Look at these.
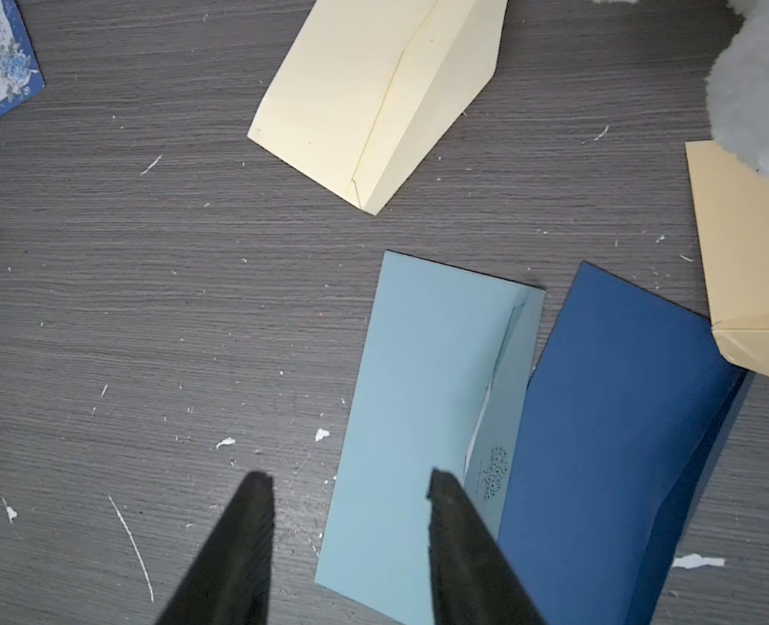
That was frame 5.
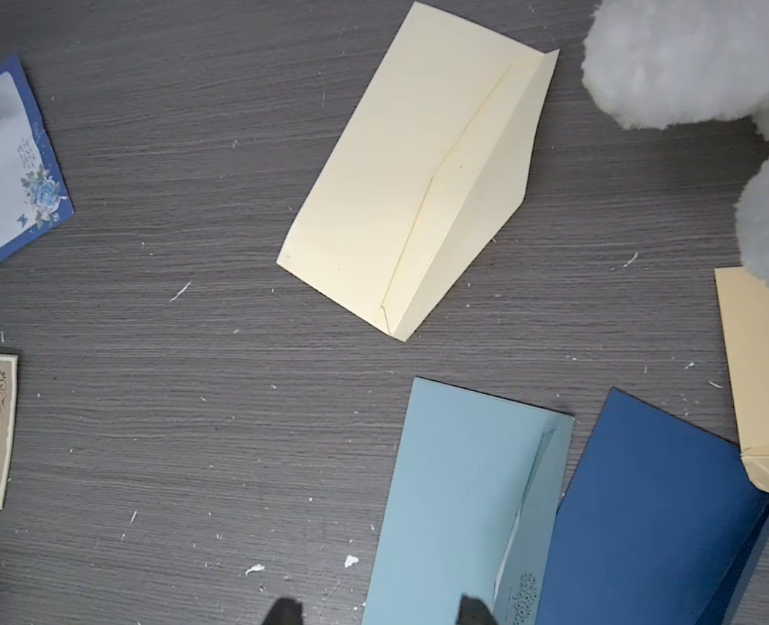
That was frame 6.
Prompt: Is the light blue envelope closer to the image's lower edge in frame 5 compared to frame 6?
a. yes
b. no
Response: b.

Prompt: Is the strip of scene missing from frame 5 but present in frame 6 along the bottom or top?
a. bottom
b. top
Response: b.

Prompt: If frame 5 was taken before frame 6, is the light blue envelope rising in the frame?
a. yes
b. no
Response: b.

